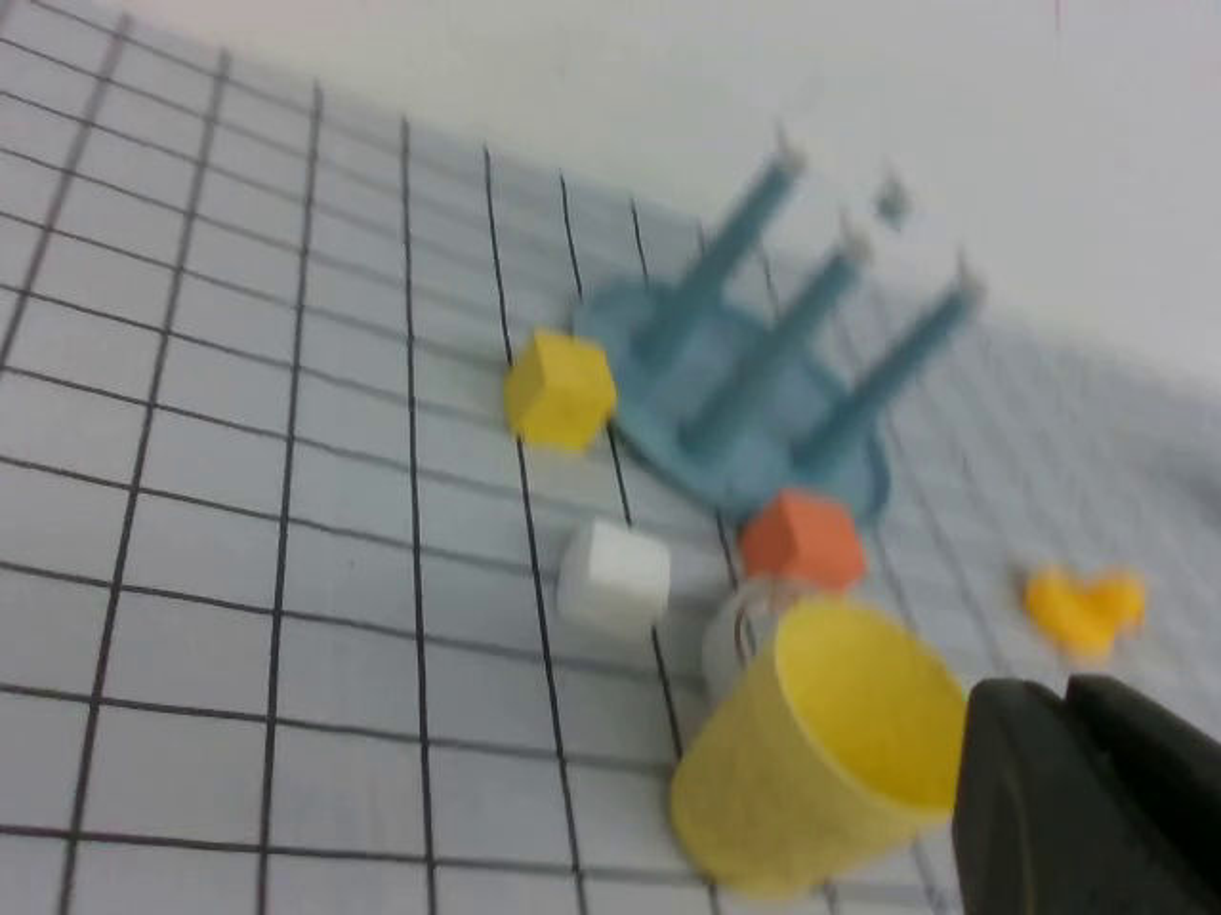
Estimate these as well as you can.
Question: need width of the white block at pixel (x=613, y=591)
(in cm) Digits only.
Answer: 4.4

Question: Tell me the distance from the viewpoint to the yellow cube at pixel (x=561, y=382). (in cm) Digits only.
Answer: 47.7

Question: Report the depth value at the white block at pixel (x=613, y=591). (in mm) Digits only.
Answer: 419

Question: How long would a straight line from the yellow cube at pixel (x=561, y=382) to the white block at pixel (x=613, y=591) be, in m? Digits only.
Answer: 0.101

